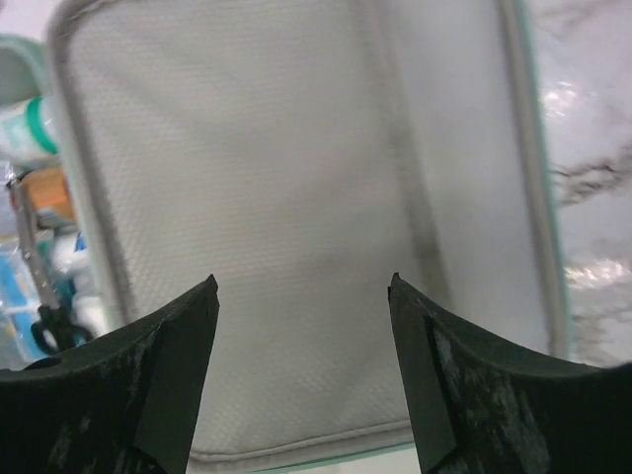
**Question:** Distance from the spot at [278, 404] to the spot at [75, 265]? I need it in millimetres.
**Answer:** approx. 189 millimeters

**Question:** camera to the spot at [2, 211] distance pls
I need it in millimetres.
**Answer:** approx. 253 millimeters

**Question:** need distance the spot at [506, 37] to the spot at [199, 384]
I need it in millimetres.
**Answer:** approx. 209 millimeters

**Question:** between the spot at [506, 37] and the spot at [75, 265] which is further from camera
**Answer:** the spot at [75, 265]

**Question:** Depth comparison between the spot at [366, 28] and the spot at [199, 384]: which is farther?
**Answer:** the spot at [366, 28]

**Question:** Could you work out the distance between the spot at [366, 28] and the spot at [439, 90]? I need it in millimetres.
**Answer:** approx. 48 millimeters

**Question:** Is the spot at [278, 404] at less than 100 millimeters from the camera?
**Answer:** no

